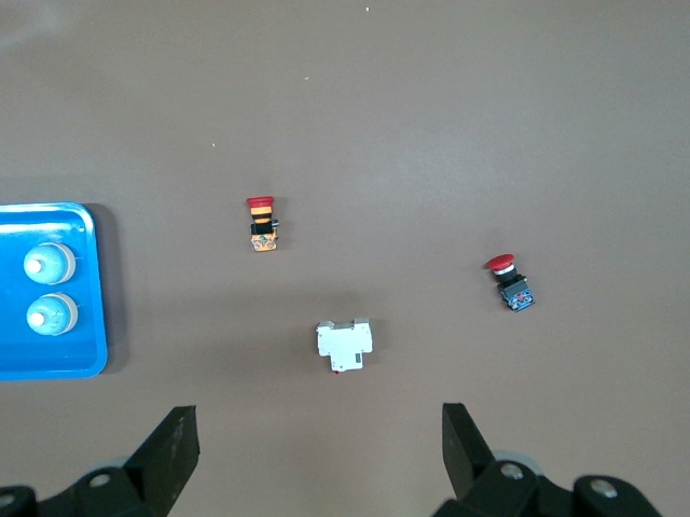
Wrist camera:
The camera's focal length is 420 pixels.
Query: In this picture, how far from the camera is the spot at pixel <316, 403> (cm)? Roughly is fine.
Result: 65 cm
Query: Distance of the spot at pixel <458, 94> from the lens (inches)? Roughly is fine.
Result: 23 in
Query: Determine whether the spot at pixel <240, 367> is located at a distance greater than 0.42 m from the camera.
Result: yes
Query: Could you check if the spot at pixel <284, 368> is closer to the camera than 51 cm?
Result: no
